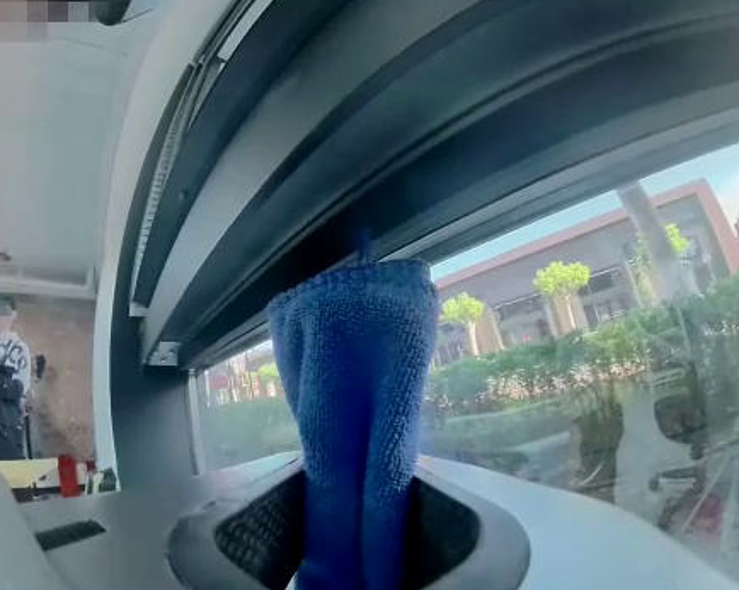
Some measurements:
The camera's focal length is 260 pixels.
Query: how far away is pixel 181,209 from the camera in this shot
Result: 0.166 m, roughly.
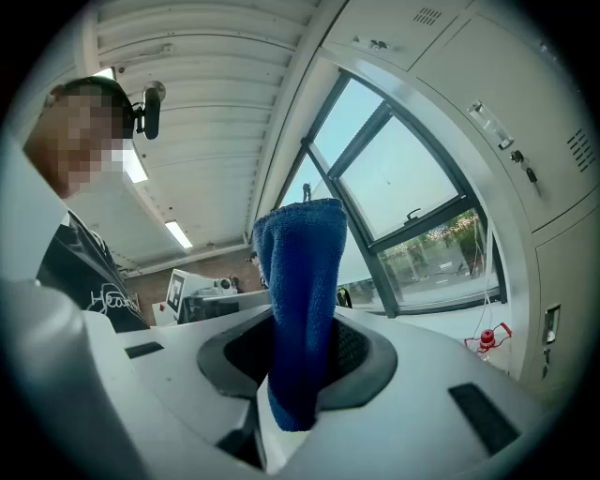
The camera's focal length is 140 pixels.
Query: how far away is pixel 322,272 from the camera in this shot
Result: 0.081 m, roughly.
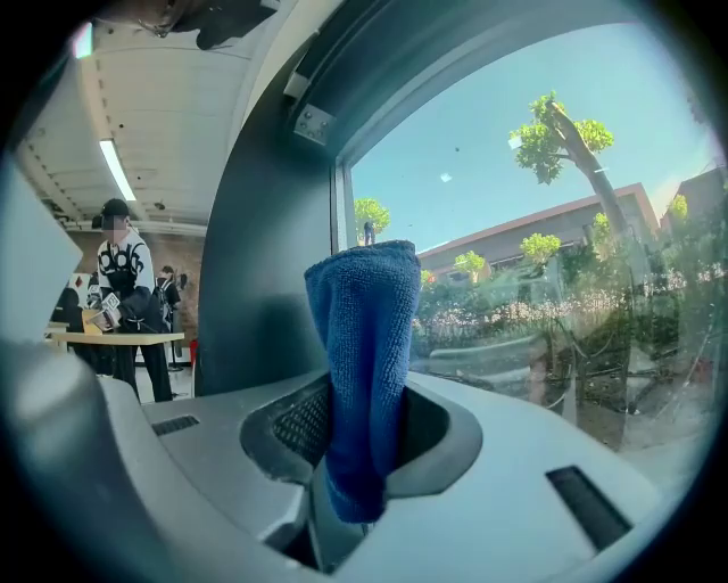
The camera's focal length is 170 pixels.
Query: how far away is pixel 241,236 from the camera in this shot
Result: 0.121 m, roughly.
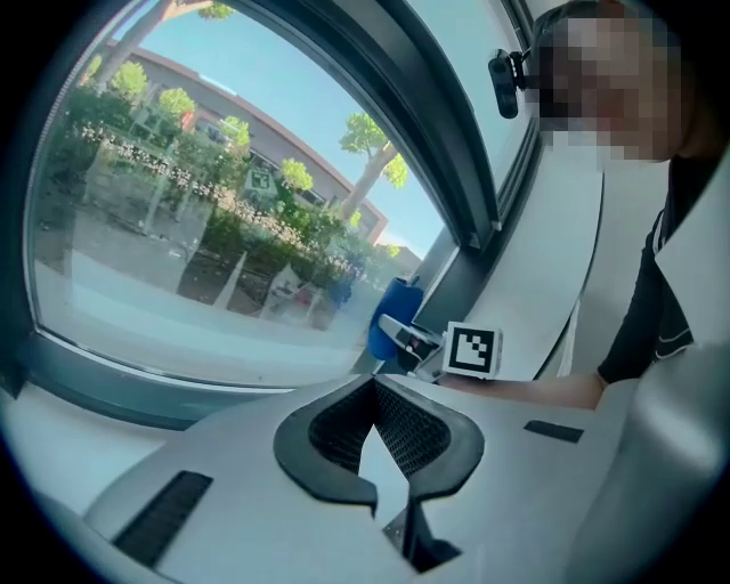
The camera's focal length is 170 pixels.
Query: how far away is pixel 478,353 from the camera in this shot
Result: 0.184 m, roughly.
